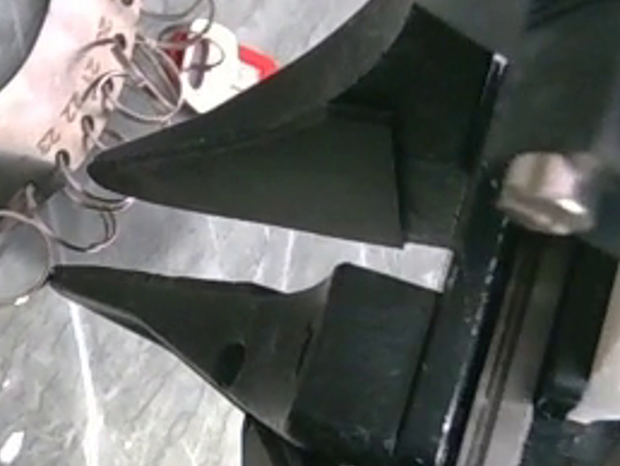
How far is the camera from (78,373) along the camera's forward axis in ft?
0.742

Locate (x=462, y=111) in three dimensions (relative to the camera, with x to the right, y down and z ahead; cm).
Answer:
(2.2, -1.8, 14.9)

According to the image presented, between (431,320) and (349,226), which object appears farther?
(349,226)

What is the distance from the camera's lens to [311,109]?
0.156m

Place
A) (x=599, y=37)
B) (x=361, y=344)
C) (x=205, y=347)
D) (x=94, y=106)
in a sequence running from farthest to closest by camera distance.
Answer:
(x=94, y=106), (x=205, y=347), (x=361, y=344), (x=599, y=37)

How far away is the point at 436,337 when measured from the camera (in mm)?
106

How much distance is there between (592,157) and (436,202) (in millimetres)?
127

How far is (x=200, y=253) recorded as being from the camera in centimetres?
26.1

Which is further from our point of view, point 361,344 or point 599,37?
point 361,344

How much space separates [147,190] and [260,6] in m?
0.089

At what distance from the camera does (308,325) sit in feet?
0.419

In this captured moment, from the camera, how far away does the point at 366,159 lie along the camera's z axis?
0.165 m

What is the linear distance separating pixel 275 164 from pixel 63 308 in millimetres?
76

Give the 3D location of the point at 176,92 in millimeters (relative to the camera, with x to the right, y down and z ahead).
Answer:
(-35, -37, 249)

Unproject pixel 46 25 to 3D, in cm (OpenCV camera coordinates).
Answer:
(-6.0, -4.8, 21.4)

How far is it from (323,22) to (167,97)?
0.076 metres

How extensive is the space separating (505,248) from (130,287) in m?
0.088

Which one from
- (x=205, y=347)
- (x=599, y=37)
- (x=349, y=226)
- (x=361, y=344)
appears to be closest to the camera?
(x=599, y=37)

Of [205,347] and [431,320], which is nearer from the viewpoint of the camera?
[431,320]

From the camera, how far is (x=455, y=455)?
0.107 meters

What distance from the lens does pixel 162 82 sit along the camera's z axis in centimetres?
24.6

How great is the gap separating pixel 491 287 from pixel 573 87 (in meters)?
0.053

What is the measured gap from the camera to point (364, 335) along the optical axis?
0.106 m
